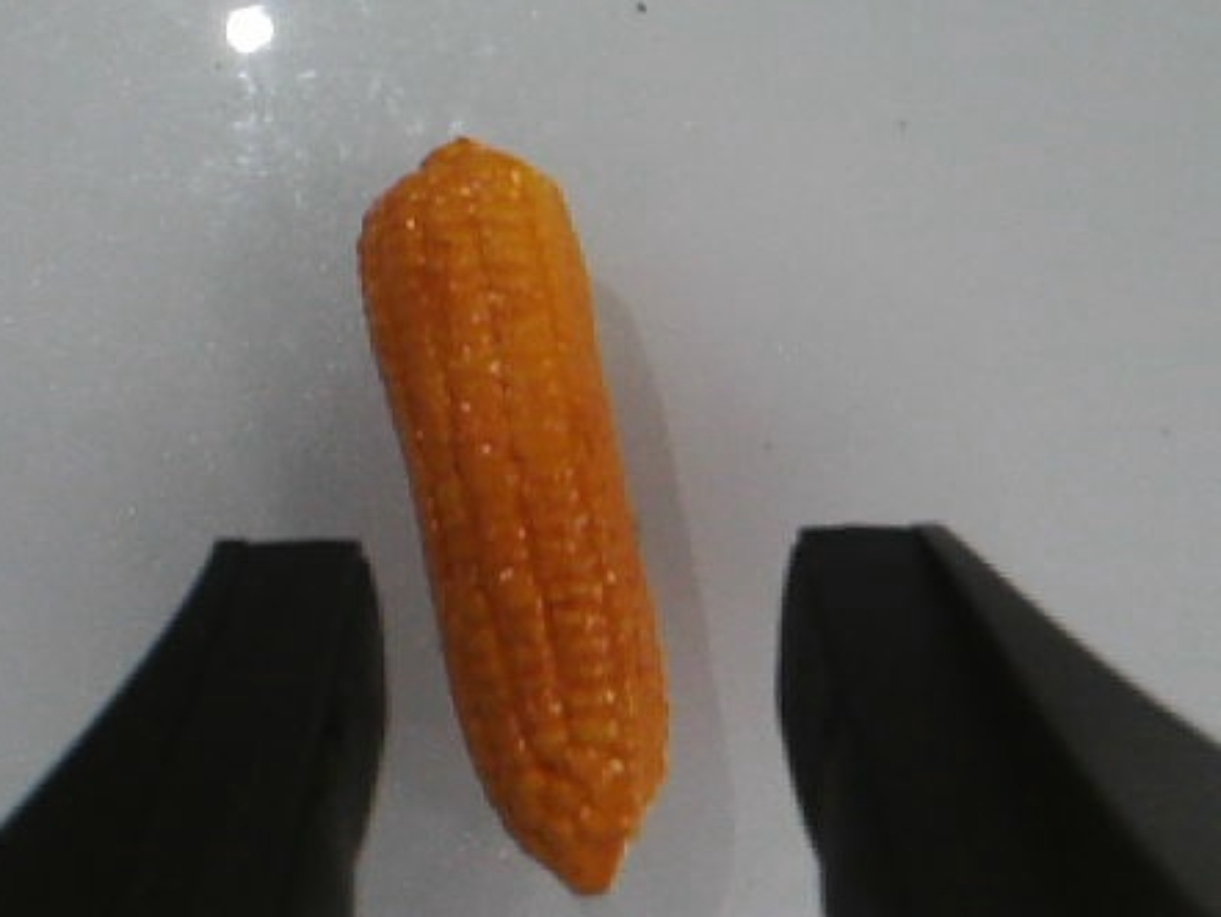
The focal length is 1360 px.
Input: What's the minimum gripper opening that fits around the corn located at (517, 495)? A rough figure will do.
Output: 39 mm
Input: What is the longest measurement of the corn located at (517, 495)? A rough figure will do.
Output: 137 mm
